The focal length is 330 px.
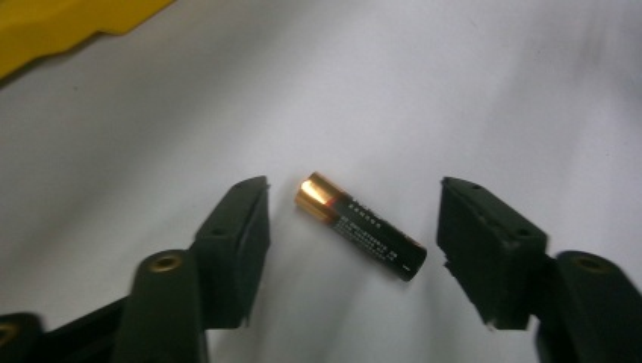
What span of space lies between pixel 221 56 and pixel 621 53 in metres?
0.231

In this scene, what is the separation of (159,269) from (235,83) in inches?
4.03

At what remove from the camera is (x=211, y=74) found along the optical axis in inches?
5.68

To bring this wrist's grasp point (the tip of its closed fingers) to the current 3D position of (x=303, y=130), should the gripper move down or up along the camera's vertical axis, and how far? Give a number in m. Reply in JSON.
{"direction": "up", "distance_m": 0.029}

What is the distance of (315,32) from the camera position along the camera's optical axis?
164 mm

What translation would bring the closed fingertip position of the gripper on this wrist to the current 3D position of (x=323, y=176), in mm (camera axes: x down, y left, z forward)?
(-9, 9, 8)

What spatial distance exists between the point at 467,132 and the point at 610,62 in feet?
0.383

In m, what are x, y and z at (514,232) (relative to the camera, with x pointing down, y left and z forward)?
(0.011, -0.041, 0.069)

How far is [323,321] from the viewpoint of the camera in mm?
113

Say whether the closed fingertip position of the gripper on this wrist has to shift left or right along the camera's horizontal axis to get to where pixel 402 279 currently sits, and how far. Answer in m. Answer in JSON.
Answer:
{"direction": "right", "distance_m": 0.018}

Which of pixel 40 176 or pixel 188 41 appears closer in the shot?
pixel 40 176

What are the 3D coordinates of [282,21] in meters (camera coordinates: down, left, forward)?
(-0.080, 0.019, 0.163)

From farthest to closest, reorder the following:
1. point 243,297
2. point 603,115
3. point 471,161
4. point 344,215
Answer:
1. point 603,115
2. point 471,161
3. point 344,215
4. point 243,297

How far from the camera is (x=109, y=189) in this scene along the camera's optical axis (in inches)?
4.64

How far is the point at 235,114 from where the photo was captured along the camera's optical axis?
13.8cm

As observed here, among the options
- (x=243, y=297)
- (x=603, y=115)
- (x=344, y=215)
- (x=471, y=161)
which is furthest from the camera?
(x=603, y=115)

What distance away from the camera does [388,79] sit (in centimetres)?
16.0

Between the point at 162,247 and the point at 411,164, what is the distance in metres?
0.103

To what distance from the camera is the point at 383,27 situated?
17.3 cm

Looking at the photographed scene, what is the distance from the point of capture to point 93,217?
0.114 meters

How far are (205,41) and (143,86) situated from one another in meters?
0.036

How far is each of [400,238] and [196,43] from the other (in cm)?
12.4

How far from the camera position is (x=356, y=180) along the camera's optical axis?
5.34 inches

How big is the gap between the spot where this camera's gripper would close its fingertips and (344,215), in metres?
0.005

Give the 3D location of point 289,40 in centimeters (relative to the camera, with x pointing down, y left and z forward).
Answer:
(-6.9, 1.5, 15.9)

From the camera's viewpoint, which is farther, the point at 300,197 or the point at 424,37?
the point at 424,37
